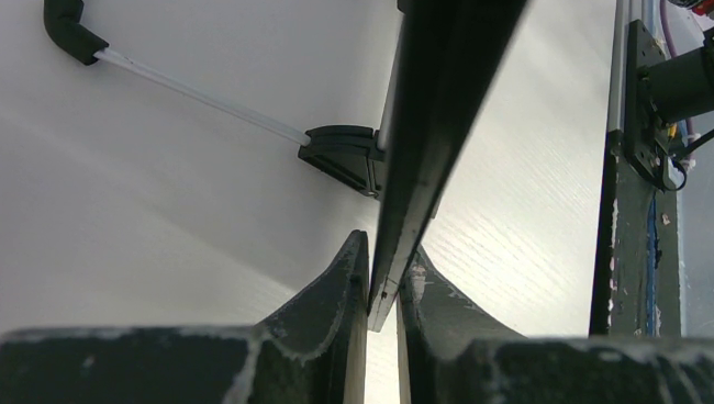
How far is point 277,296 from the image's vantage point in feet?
0.63

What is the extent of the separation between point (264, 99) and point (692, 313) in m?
0.44

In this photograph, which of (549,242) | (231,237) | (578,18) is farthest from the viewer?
(578,18)

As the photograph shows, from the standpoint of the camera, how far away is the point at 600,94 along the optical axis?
16.27 inches

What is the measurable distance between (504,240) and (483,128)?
0.07m

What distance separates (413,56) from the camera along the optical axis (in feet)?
0.14

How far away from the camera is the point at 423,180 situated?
0.06 meters

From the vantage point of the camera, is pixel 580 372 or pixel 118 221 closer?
pixel 580 372

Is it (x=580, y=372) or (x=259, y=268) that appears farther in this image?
(x=259, y=268)

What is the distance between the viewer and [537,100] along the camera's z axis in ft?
1.13

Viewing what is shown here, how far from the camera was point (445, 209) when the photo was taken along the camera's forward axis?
260mm

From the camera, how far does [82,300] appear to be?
155 mm

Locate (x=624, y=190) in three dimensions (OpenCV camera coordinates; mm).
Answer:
(229, -10, 391)

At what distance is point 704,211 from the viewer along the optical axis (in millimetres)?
502

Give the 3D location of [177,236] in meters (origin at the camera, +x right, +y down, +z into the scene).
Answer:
(-0.064, 0.012, 0.175)

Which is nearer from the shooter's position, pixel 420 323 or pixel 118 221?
pixel 420 323

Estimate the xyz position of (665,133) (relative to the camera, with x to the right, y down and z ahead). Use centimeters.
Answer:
(31.1, -6.9, 45.3)

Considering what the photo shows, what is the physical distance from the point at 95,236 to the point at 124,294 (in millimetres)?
21

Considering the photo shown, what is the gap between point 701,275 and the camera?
45.7 cm

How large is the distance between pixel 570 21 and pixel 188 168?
14.72 inches

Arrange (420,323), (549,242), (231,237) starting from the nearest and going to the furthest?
(420,323)
(231,237)
(549,242)

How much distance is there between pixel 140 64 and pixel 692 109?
47.1 centimetres

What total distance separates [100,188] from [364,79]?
0.13 m
